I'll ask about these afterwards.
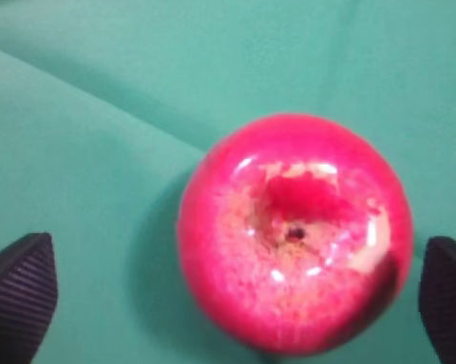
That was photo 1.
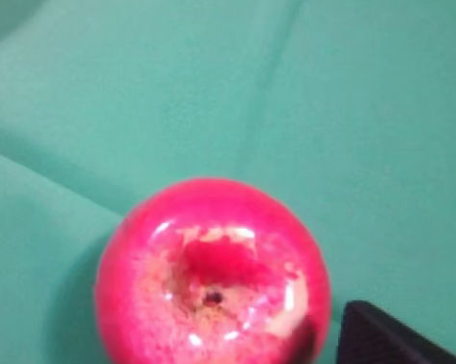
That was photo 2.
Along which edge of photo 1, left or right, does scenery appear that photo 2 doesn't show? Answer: Left.
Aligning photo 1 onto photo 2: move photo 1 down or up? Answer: Down.
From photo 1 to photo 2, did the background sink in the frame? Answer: Yes.
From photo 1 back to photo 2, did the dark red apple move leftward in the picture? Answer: Yes.
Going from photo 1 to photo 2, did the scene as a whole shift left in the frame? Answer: Yes.
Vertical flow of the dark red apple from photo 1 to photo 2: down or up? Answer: Down.
